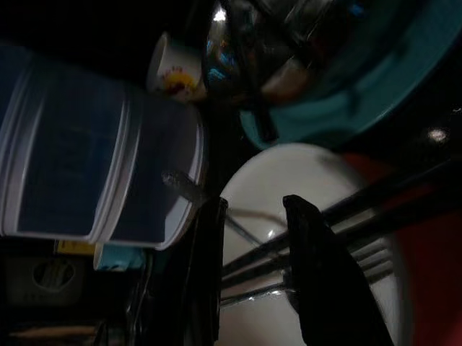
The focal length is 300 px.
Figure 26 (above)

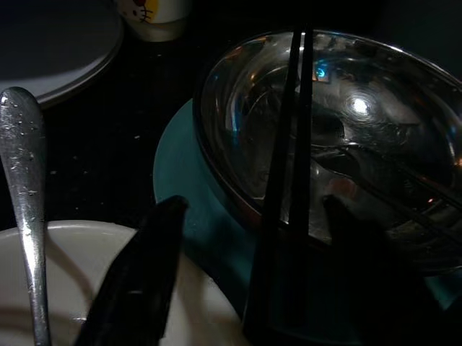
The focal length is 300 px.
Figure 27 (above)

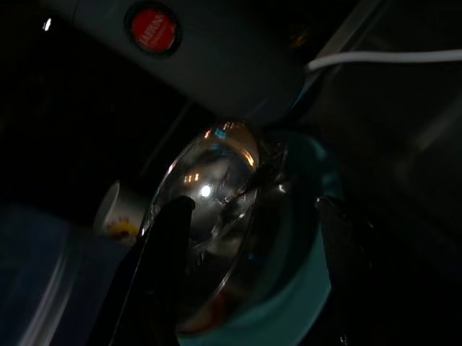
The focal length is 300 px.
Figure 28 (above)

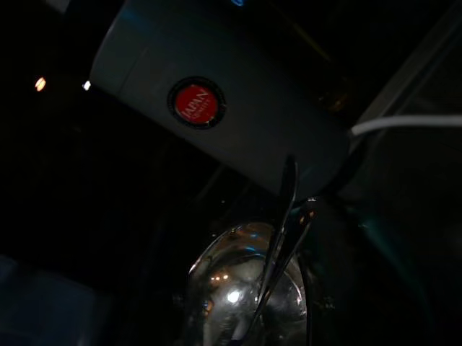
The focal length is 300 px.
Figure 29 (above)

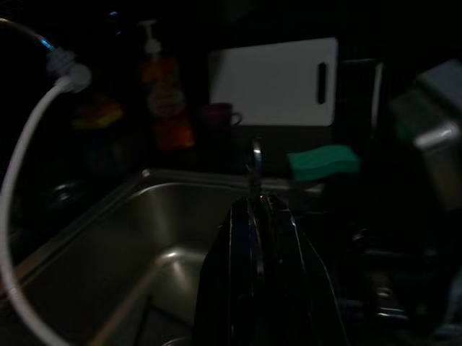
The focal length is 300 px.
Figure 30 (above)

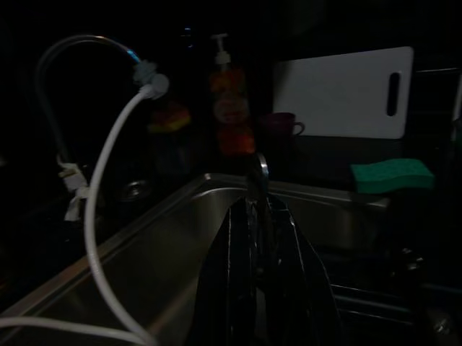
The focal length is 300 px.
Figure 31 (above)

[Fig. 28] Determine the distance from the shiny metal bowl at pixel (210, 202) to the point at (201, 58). Approximately 13.8 centimetres.
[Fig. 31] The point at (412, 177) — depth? 45.4 centimetres.
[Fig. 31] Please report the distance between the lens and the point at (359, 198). It's 48.5 centimetres away.
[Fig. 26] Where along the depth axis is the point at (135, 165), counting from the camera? 32.7 centimetres.
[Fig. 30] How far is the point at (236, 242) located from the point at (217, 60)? Roughly 72.0 centimetres in a straight line.
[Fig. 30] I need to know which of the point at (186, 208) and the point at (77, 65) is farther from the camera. The point at (186, 208) is more distant.
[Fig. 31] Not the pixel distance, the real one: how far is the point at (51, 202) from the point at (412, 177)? Straight line: 59.4 centimetres.
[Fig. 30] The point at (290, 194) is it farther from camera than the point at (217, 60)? nope
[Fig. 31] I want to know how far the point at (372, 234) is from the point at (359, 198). They're about 6.0 centimetres apart.
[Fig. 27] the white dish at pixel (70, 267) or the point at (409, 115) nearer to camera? The white dish at pixel (70, 267) is nearer the lens.
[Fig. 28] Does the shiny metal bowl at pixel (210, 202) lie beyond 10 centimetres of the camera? yep
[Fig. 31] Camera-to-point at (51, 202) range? 49.1 centimetres from the camera.
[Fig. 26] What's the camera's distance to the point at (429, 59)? Around 14.2 centimetres.
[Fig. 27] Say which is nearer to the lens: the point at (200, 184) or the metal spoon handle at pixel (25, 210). The metal spoon handle at pixel (25, 210) is closer to the camera.
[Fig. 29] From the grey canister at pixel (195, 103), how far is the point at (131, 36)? approx 6.5 centimetres
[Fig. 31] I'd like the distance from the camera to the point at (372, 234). It's roughly 46.7 centimetres from the lens.
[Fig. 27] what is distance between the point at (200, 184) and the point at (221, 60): I get 7.5 centimetres.
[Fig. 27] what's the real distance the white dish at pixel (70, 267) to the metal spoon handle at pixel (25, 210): Straight line: 3.0 centimetres.
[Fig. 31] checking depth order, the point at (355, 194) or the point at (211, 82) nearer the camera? The point at (355, 194) is nearer the lens.
